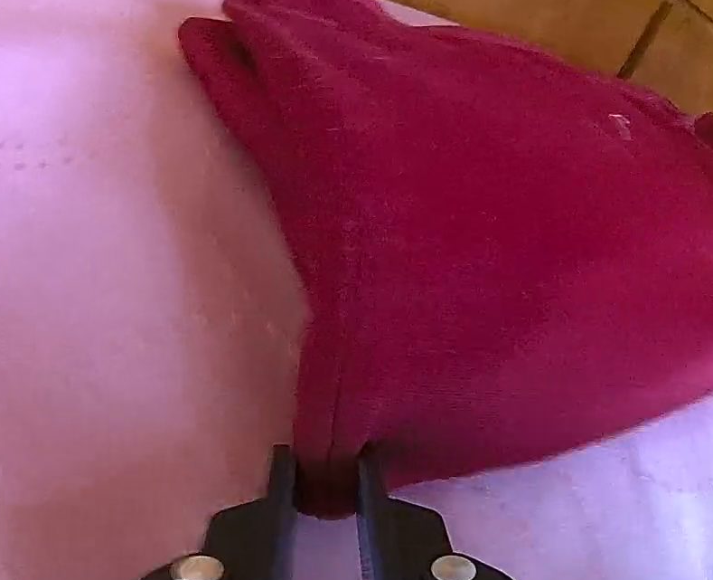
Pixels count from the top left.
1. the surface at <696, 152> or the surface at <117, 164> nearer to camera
surface at <117, 164>
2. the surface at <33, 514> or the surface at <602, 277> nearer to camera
surface at <33, 514>
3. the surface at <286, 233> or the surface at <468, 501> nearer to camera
surface at <468, 501>
